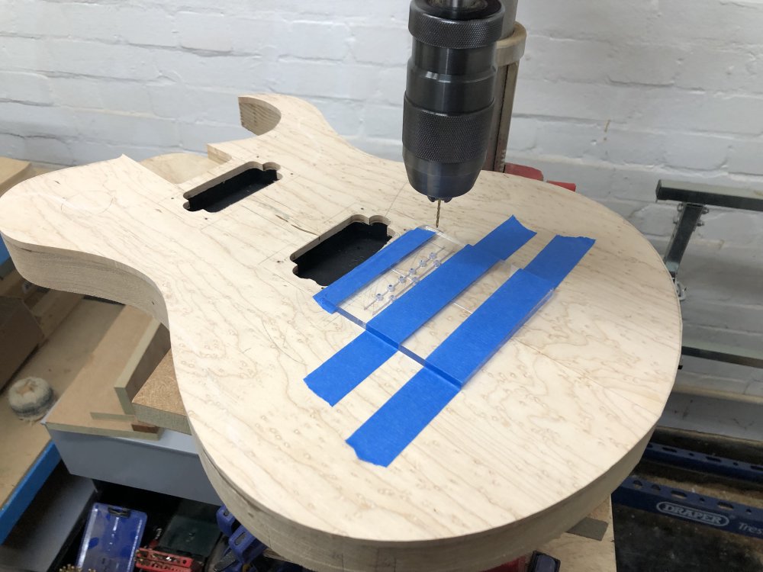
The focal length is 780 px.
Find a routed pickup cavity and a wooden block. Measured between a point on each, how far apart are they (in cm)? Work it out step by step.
Routed pickup cavity: pixel (231, 190), depth ≈ 56.4 cm
Wooden block: pixel (102, 382), depth ≈ 69.7 cm
Gap across the image ≈ 21.0 cm
Depth gap = 69.7 − 56.4 = 13.3 cm
Distance = √(gap across the image² + depth gap²) = √(21.0² + 13.3²) = 24.9 cm
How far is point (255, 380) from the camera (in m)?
0.41
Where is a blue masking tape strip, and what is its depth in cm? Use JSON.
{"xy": [464, 354], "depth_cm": 42.4}
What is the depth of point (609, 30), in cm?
65.5
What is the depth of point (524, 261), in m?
0.49
